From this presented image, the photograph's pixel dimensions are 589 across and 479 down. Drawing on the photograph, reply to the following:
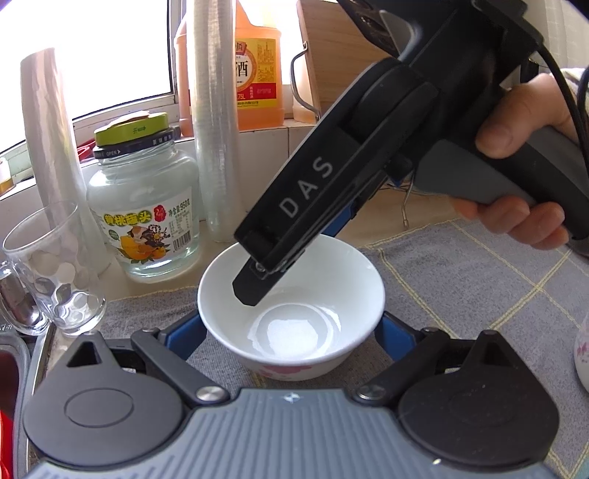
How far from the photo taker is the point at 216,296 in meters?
0.156

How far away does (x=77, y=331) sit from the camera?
177 millimetres

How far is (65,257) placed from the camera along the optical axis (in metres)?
0.159

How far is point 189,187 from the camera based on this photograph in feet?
0.768

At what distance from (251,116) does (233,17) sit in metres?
0.133

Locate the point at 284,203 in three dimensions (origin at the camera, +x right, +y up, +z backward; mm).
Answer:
(-2, 13, -77)

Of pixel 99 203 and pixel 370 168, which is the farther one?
pixel 99 203

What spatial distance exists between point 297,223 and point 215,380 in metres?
0.133

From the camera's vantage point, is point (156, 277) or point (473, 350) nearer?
point (473, 350)

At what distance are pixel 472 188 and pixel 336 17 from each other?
308 millimetres

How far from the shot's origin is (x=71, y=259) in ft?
0.550

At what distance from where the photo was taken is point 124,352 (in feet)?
0.273

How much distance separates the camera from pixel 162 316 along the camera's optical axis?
204 mm

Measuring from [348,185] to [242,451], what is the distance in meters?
0.067

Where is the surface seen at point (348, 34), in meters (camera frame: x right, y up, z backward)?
(0.069, 0.264, -0.259)

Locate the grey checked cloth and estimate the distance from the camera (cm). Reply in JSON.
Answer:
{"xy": [460, 280], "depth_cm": 23.6}

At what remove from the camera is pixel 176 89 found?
350mm

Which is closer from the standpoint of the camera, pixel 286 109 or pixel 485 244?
pixel 485 244
